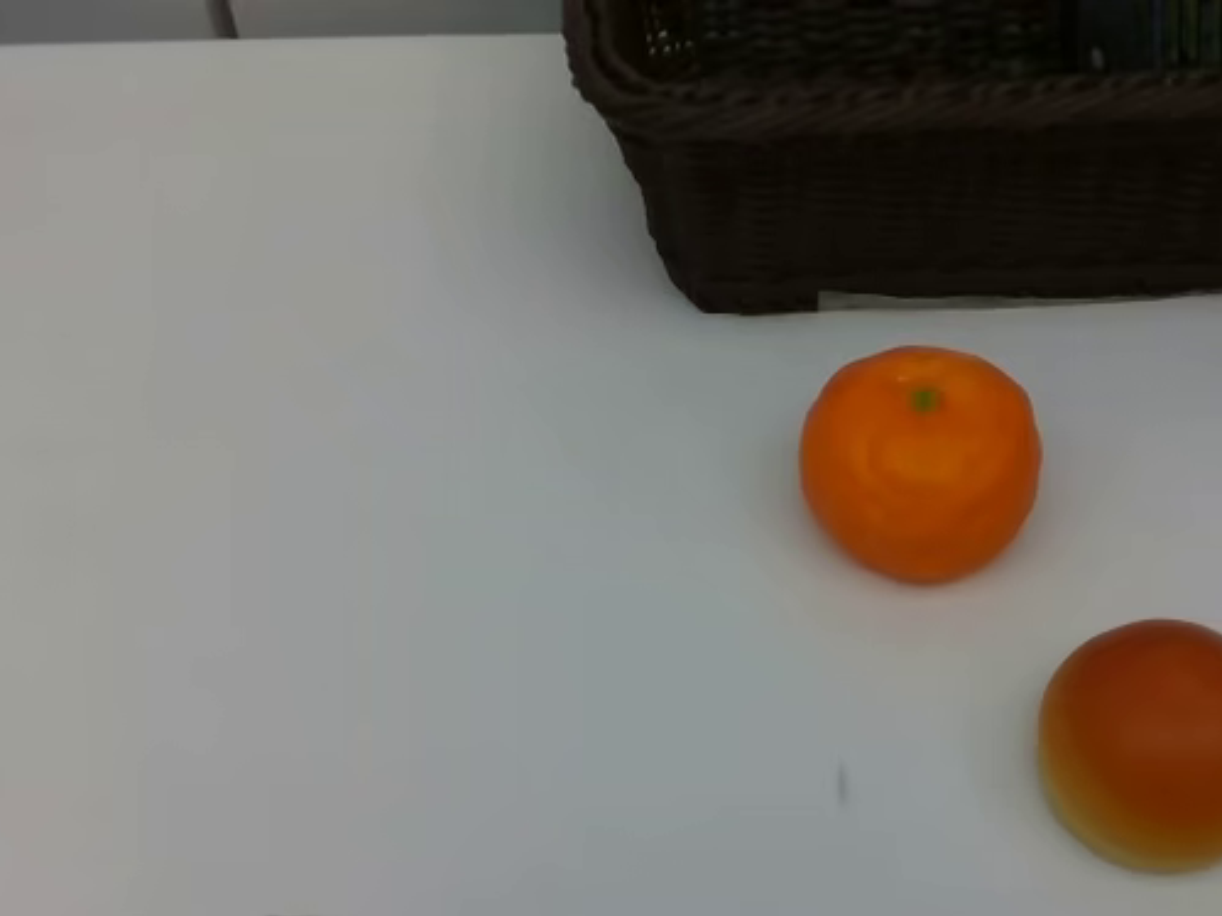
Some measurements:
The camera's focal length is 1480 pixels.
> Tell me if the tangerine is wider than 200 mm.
no
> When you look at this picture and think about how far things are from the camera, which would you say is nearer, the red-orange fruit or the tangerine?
The red-orange fruit is nearer.
